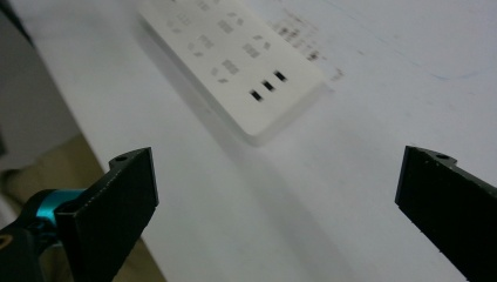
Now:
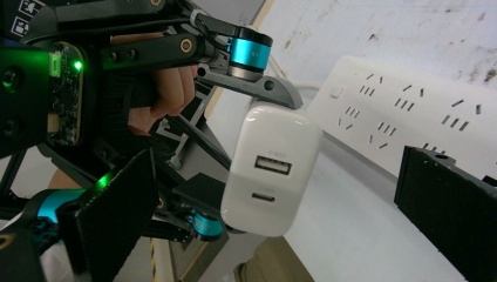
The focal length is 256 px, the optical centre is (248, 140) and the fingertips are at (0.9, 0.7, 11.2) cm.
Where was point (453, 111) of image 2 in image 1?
[252, 41]
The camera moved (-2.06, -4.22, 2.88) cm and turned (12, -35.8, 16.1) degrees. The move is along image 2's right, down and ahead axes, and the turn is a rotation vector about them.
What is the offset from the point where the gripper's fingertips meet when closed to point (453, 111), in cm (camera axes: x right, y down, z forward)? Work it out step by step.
Same point in image 1: (252, 41)
Lens distortion: small
Corrected for the turn = (252, 41) rotated by (-12, 35.8, -16.1) degrees = (403, 65)
Shift in x = 403 - 453 = -50 px
Pixels from centre = 403 - 248 = 155 px
Depth = (focal length × move right - pixels from centre × move ahead) / shift = (256 × (-2.06) - 155 × 2.88) / (-50) = (-527.36 - 446.4) / (-50) = -973.76 / (-50) = 19.5 cm
Right of the camera ≈ 15.8 cm
Down from the camera ≈ -2.3 cm
From the fingertips = (right, down, depth) - fingertips = (15.8, -2.3, 19.5) - (0.9, 0.7, 11.2) = (14.9, -3.0, 8.3) cm
Between the fingers? no
